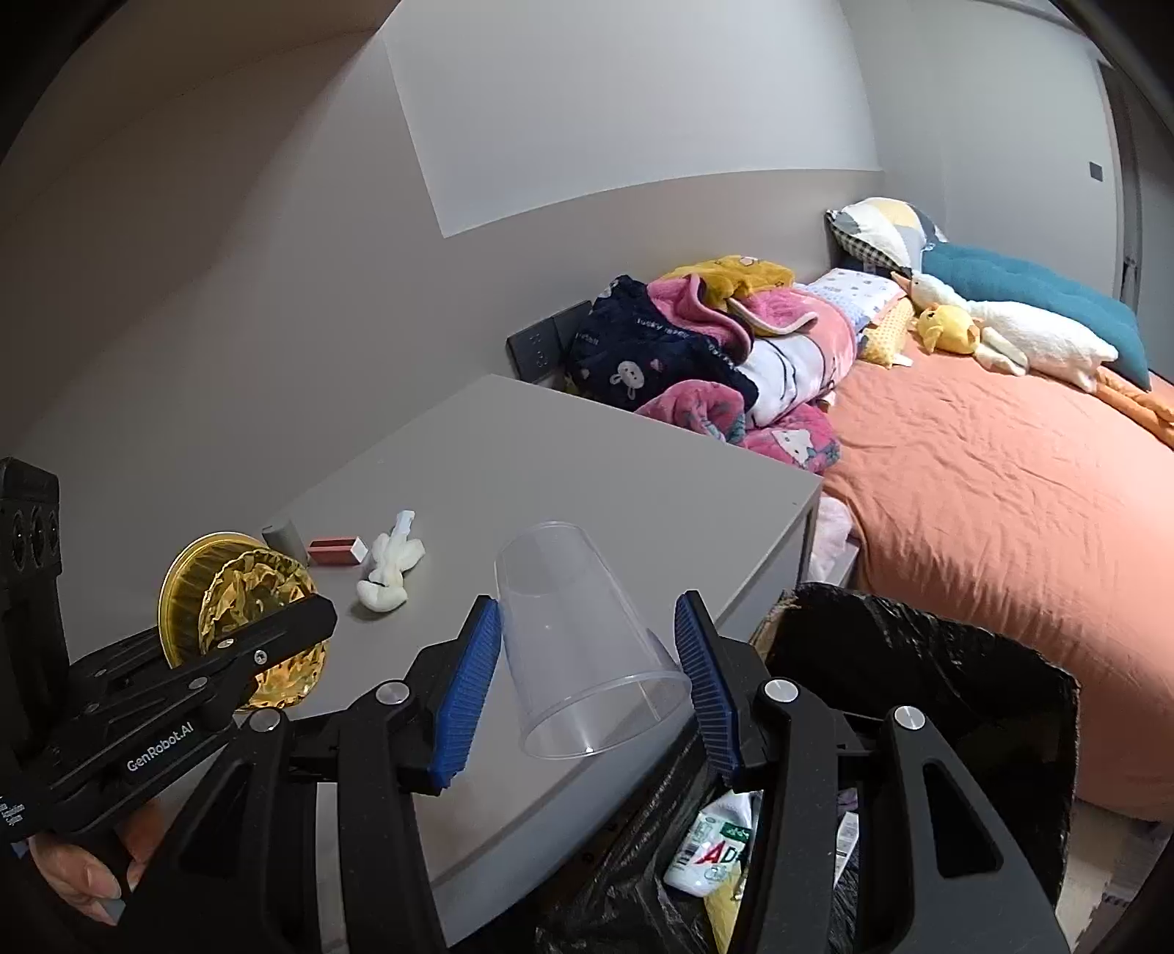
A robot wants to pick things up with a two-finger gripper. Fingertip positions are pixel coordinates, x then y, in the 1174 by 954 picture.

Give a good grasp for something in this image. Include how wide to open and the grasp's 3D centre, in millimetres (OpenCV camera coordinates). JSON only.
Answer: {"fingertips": [[357, 608], [420, 574]], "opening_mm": 62, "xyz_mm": [-159, 78, 329]}

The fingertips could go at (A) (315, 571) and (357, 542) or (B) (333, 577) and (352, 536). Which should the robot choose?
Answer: B

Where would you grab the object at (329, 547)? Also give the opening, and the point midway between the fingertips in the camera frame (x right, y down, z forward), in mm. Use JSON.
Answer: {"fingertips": [[329, 580], [352, 534]], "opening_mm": 59, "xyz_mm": [-236, 59, 382]}

